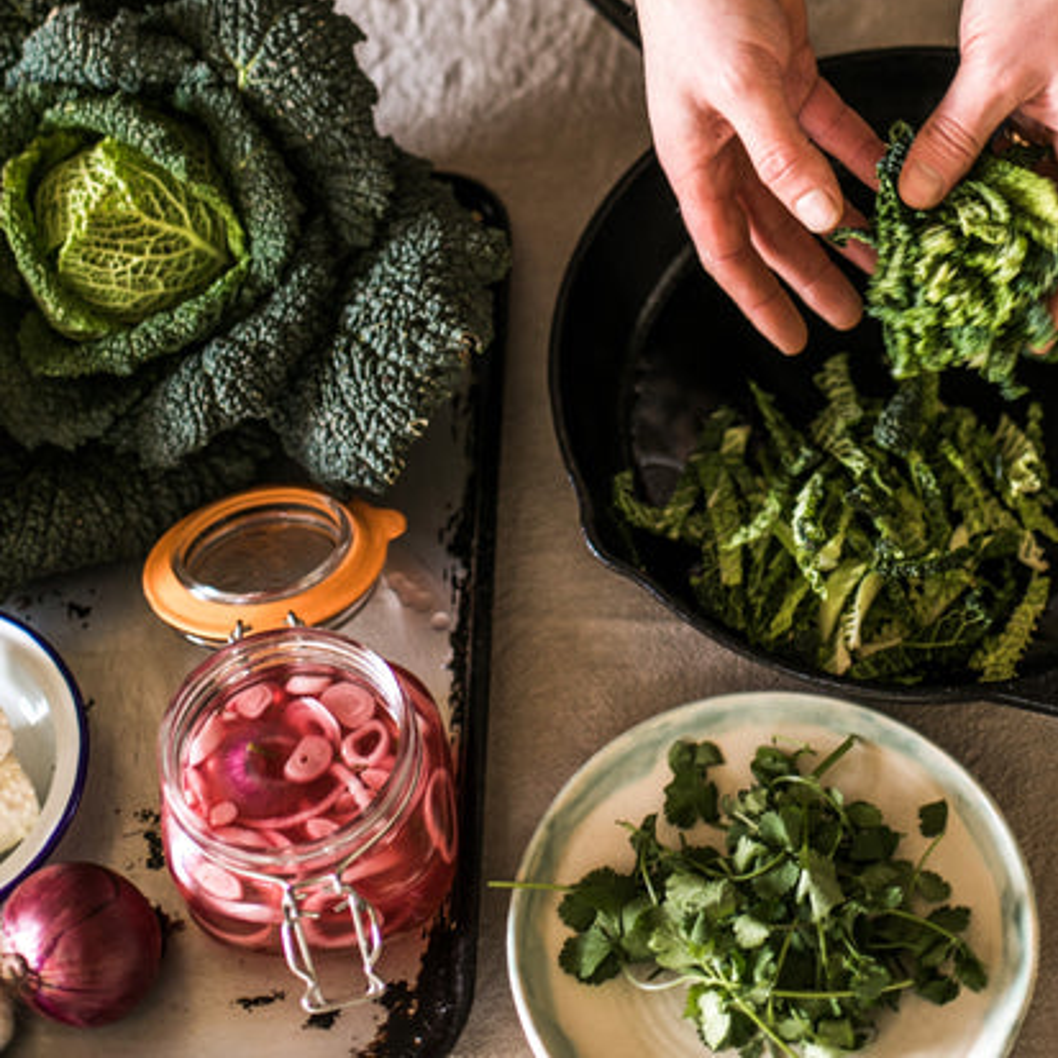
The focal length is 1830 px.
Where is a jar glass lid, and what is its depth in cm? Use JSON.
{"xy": [267, 562], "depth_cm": 71.7}
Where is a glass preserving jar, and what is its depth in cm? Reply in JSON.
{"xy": [298, 741], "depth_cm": 60.9}
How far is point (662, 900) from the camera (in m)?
0.620
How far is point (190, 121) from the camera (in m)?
0.721
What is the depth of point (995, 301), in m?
0.658
